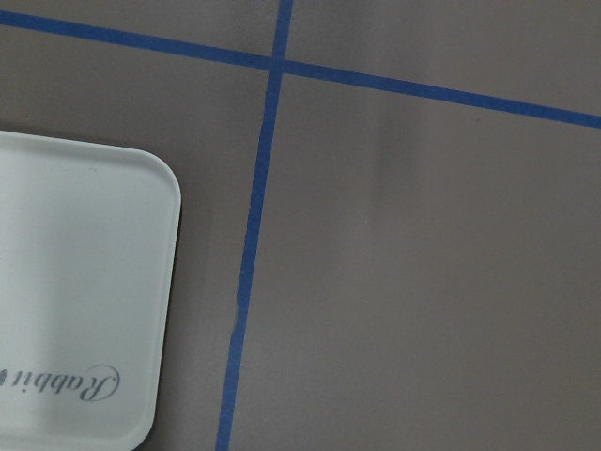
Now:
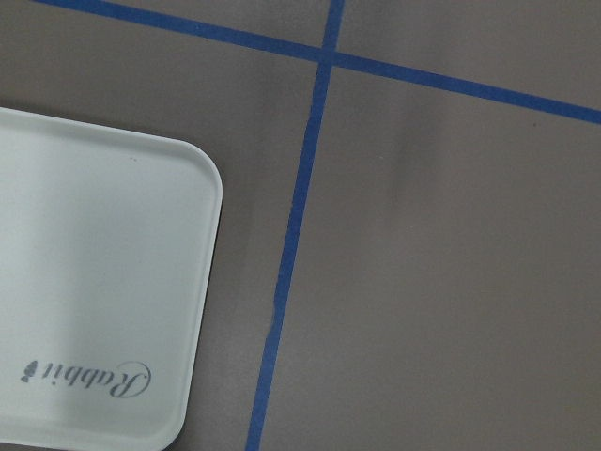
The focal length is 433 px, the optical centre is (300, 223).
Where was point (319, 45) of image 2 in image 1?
[269, 54]
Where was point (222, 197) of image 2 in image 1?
[180, 202]
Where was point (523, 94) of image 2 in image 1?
[463, 93]
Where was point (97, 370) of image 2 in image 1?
[66, 375]
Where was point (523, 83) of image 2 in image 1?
[463, 83]
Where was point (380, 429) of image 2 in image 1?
[346, 419]
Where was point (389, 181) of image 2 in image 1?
[341, 180]
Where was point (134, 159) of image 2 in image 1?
[95, 169]
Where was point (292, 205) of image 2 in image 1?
[250, 206]
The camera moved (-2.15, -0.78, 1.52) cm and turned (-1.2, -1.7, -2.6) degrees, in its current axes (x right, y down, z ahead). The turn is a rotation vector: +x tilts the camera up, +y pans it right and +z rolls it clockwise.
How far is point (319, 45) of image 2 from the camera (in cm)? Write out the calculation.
Same point in image 1: (269, 54)
Lens distortion: small
Without the rotation = (269, 54) rotated by (1.2, 1.7, 2.6) degrees = (290, 43)
Parallax in x = 290 - 319 = -29 px
Pixels from centre = 290 - 300 = -10 px
Depth = (focal length × move right - pixels from centre × move ahead) / parallax = (433 × (-2.15) - (-10) × 1.52) / (-29) = (-930.95 - (-15.2)) / (-29) = -915.75 / (-29) = 31.6 cm
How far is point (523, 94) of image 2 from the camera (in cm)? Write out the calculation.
Same point in image 1: (463, 93)
Lens distortion: small
Without the rotation = (463, 93) rotated by (1.2, 1.7, 2.6) degrees = (485, 89)
Parallax in x = 485 - 523 = -38 px
Pixels from centre = 485 - 300 = 185 px
Depth = (focal length × move right - pixels from centre × move ahead) / parallax = (433 × (-2.15) - 185 × 1.52) / (-38) = (-930.95 - 281.2) / (-38) = -1212.15 / (-38) = 31.9 cm
